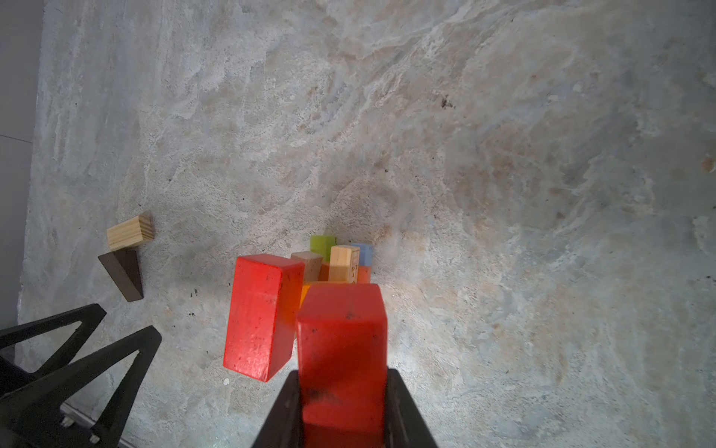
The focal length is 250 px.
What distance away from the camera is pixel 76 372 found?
0.487 ft

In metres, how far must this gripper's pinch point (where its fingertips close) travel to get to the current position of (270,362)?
0.056

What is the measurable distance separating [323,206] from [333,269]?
0.096 metres

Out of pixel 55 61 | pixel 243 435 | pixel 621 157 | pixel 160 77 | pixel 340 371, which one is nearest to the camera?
pixel 340 371

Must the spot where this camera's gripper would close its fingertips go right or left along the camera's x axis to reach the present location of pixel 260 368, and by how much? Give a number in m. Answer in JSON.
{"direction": "left", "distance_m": 0.044}

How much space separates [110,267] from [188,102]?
0.697ft

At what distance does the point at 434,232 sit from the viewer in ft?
0.721

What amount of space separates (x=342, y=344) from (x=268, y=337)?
70 millimetres

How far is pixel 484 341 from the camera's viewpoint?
210mm

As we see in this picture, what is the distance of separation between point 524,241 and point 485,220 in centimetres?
3.2

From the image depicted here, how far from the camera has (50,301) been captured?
38.5 centimetres

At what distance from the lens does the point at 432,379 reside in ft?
0.730

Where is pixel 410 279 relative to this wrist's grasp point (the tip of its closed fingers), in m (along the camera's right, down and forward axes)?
(0.060, -0.018, 0.132)

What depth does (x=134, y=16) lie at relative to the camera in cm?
32.1

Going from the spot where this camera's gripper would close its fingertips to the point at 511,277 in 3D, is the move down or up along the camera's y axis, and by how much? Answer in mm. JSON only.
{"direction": "up", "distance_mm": 23}

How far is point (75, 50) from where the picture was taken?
356 mm

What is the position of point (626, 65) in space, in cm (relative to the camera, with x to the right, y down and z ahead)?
(20.1, -11.8, 18.0)

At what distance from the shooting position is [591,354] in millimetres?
189

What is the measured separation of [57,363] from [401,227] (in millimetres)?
317

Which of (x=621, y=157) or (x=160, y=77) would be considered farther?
(x=160, y=77)

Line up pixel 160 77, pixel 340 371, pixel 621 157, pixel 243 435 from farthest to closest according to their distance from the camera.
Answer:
1. pixel 160 77
2. pixel 243 435
3. pixel 621 157
4. pixel 340 371

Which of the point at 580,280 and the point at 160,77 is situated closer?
the point at 580,280

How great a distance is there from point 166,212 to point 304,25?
253 mm

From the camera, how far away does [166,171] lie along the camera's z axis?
12.21 inches

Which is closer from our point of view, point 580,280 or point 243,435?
point 580,280

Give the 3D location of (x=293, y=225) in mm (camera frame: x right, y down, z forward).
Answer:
(-53, -15, 260)

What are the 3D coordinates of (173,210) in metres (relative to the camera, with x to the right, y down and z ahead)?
(-0.209, -0.036, 0.308)
